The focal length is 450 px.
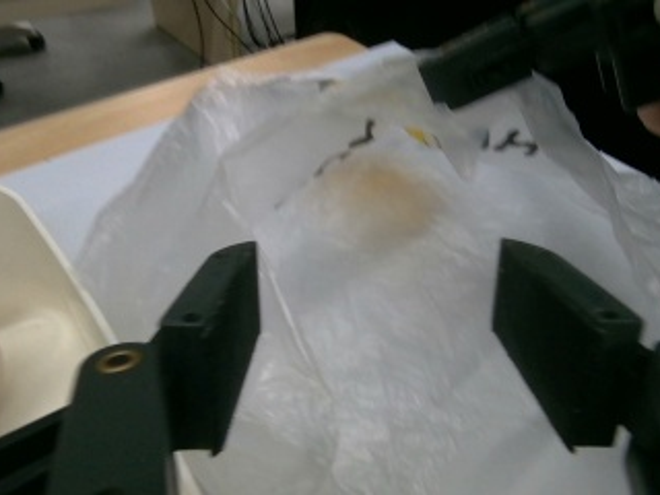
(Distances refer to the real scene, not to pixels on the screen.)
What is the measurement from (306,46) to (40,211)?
37.9 cm

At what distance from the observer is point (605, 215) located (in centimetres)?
35.3

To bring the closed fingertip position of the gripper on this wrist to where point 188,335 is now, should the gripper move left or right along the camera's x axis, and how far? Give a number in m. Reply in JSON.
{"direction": "left", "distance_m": 0.032}

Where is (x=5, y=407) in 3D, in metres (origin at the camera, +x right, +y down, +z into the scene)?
(-0.161, 0.079, 0.221)

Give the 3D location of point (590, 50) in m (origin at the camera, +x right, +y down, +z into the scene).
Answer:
(0.097, -0.073, 0.165)

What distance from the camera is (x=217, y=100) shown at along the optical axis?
36.5cm

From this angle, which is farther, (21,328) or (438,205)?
(438,205)

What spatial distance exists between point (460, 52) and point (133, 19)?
2.15 meters

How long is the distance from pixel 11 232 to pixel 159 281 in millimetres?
90

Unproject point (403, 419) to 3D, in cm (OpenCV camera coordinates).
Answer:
(3.8, 9.0, 23.4)

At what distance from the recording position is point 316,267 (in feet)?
0.99

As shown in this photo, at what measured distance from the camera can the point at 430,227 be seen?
0.33m

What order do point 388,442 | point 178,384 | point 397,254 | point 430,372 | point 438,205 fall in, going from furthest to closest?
point 438,205 > point 397,254 > point 430,372 > point 388,442 > point 178,384

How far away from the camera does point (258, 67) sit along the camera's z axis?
51.9 centimetres

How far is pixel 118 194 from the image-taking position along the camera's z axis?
333 millimetres

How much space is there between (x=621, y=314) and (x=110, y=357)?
7.8 centimetres

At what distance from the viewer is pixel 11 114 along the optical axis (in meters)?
1.40

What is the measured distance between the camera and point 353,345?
0.860 ft

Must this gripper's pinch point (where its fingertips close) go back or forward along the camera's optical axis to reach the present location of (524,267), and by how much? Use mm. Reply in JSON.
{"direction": "back", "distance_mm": 24}

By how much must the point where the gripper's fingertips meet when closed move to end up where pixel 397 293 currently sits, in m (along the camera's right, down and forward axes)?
(0.033, 0.022, 0.176)

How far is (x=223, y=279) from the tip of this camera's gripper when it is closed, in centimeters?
4.2

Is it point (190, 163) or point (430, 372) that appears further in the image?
point (190, 163)

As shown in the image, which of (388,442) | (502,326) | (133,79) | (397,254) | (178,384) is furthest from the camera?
(133,79)

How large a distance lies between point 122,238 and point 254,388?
146mm

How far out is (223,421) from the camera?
78mm

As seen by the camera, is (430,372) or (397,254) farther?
(397,254)

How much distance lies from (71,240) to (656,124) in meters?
0.34
